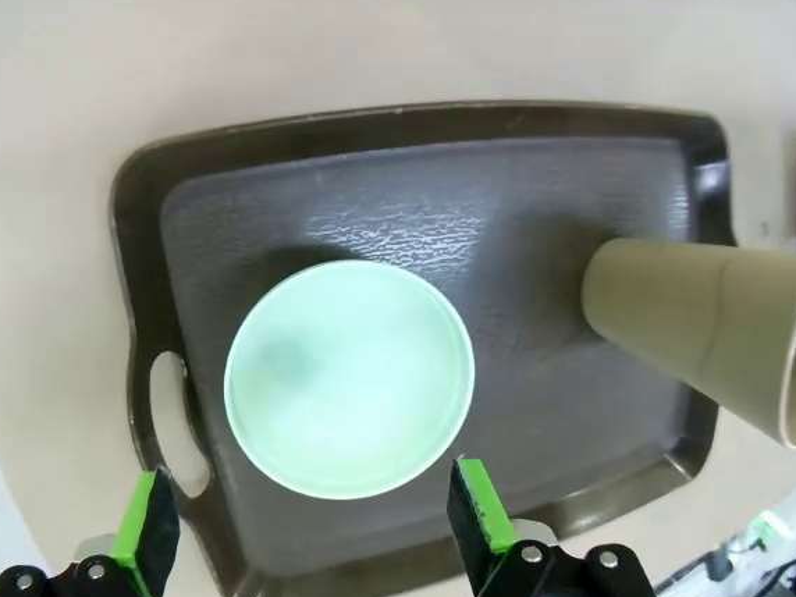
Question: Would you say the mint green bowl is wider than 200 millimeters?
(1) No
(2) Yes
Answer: 1

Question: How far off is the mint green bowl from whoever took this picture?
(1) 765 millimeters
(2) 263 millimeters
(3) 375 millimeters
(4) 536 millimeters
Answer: 2

